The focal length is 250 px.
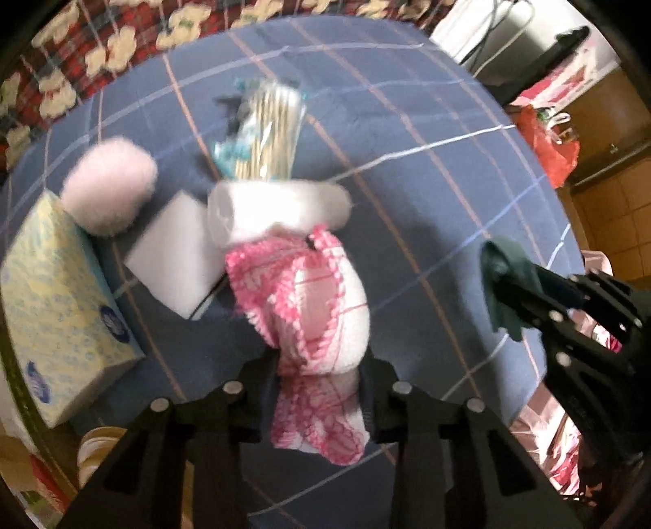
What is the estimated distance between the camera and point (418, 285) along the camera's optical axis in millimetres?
168

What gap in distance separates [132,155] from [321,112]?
156mm

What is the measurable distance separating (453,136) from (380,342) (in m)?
0.227

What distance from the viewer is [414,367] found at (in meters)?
0.158

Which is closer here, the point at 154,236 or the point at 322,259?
the point at 322,259

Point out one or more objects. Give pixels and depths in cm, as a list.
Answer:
- white roll (280, 208): 10.8 cm
- pink-and-white cloth roll (313, 301): 8.6 cm

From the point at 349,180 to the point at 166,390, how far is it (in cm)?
19.4

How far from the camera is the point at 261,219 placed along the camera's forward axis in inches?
4.01

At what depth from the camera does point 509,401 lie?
0.170 m

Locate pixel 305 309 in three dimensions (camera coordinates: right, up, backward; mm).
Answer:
(-5, -11, -86)

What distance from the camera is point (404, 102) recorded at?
7.99 inches

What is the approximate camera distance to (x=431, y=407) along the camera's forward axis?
65 millimetres

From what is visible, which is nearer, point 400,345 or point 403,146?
point 400,345

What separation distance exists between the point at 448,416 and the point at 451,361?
119 millimetres

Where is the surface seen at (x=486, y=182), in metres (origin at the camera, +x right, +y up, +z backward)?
(0.177, 0.101, -0.204)

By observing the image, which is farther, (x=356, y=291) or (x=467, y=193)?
(x=467, y=193)

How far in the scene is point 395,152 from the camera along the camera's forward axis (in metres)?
0.186

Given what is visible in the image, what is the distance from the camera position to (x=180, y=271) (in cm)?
11.4
